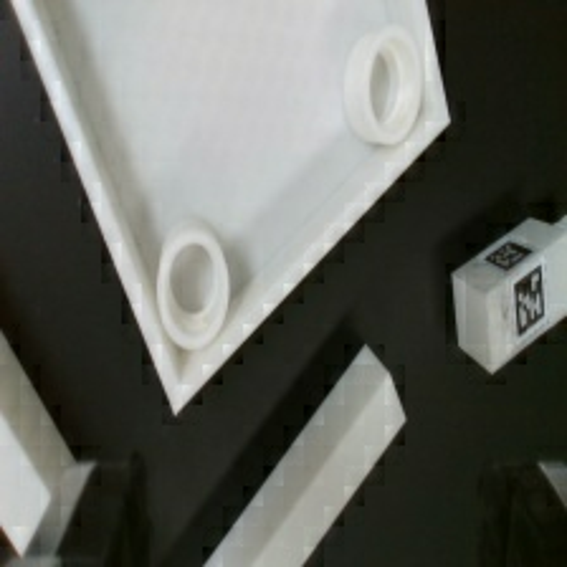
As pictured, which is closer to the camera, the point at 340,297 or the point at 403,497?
the point at 340,297

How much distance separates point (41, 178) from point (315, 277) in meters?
0.141

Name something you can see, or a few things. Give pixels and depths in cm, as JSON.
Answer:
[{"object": "white bar", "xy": [317, 469], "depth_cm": 22.0}]

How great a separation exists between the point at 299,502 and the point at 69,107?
154 millimetres

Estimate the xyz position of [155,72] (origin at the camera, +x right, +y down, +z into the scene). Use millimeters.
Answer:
(-63, -56, 193)

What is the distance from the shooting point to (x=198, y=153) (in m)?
0.203

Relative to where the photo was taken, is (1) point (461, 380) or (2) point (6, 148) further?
(1) point (461, 380)

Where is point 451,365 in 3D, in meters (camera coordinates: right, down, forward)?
(0.110, 0.033, 0.269)

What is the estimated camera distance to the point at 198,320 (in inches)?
7.86

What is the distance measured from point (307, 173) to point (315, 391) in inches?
2.95

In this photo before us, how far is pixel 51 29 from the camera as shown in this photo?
6.83 inches

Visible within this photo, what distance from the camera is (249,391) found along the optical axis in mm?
231

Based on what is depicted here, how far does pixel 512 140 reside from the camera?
260mm

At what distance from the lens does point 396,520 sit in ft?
0.895

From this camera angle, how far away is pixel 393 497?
0.886 feet

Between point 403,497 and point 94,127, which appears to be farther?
point 403,497

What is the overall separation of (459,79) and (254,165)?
0.428 feet

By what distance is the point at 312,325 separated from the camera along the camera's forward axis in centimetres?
23.7
